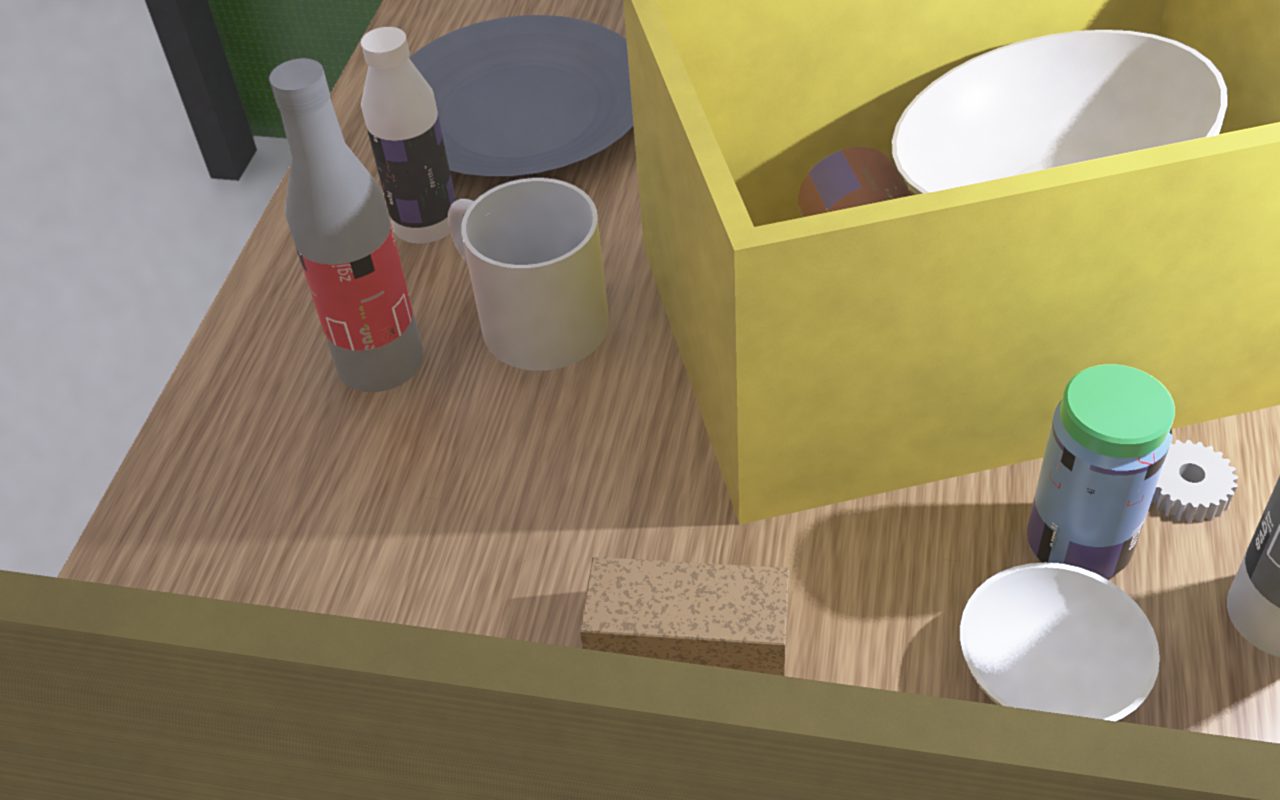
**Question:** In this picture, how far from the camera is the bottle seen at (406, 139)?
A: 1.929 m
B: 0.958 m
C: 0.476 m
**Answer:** B: 0.958 m

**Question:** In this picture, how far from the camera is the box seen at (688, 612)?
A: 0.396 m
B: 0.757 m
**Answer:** B: 0.757 m

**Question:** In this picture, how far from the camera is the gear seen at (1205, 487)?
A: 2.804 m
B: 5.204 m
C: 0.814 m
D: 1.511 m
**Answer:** C: 0.814 m

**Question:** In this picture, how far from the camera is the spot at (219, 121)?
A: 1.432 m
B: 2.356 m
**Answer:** B: 2.356 m

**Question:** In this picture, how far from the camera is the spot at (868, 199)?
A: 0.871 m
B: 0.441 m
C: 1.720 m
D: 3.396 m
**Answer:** A: 0.871 m

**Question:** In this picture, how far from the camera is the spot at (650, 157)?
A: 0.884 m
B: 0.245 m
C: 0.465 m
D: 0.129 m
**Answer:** A: 0.884 m

